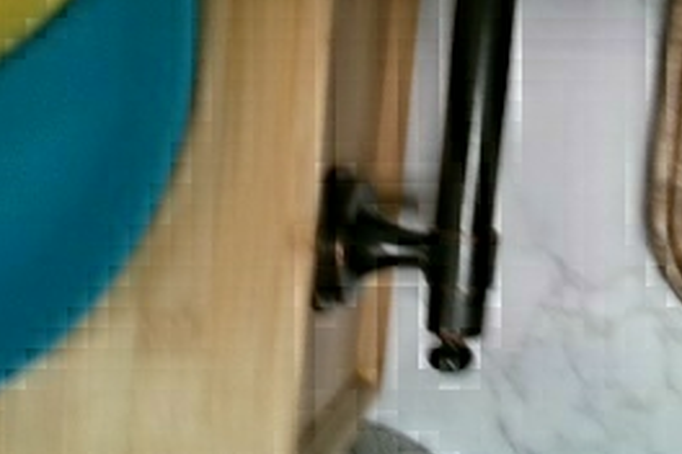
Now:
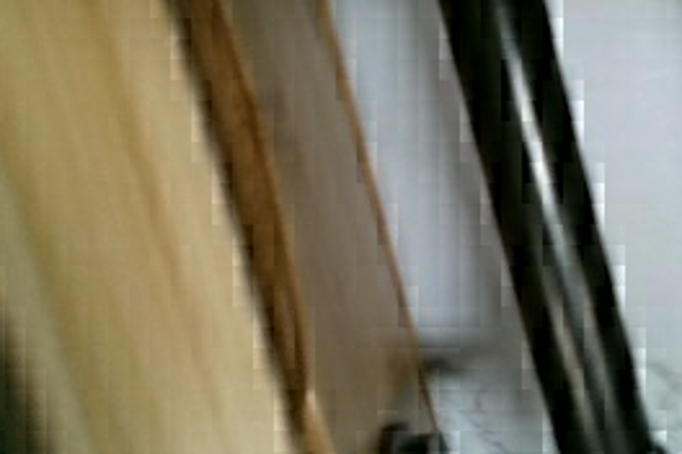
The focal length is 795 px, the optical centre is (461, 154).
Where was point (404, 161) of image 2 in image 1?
[433, 56]
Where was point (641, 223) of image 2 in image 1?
[578, 154]
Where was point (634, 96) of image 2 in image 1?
[601, 64]
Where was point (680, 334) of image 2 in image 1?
[579, 243]
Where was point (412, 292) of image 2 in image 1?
[406, 148]
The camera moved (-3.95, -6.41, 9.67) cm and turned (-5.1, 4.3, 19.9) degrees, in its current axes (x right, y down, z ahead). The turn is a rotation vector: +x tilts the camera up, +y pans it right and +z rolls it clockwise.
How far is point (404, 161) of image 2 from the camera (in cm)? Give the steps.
Same point in image 1: (433, 56)
Lens distortion: small
With the camera's turn undone = (433, 56) rotated by (5.1, -4.3, -19.9) degrees = (329, 10)
Disparity in y = 10 - 161 = -151 px
Pixels from centre = 10 - 154 = -144 px
Depth = (focal length × move down - pixels from centre × move ahead) / disparity = (795 × (-6.41) - (-144) × 9.67) / (-151) = (-5095.95 - (-1392.48)) / (-151) = -3703.47 / (-151) = 24.5 cm
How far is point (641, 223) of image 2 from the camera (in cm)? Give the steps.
Same point in image 1: (578, 154)
Lens distortion: small
With the camera's turn undone = (578, 154) rotated by (5.1, -4.3, -19.9) degrees = (500, 55)
Disparity in y = 55 - 223 = -168 px
Pixels from centre = 55 - 154 = -99 px
Depth = (focal length × move down - pixels from centre × move ahead) / disparity = (795 × (-6.41) - (-99) × 9.67) / (-168) = (-5095.95 - (-957.33)) / (-168) = -4138.62 / (-168) = 24.6 cm
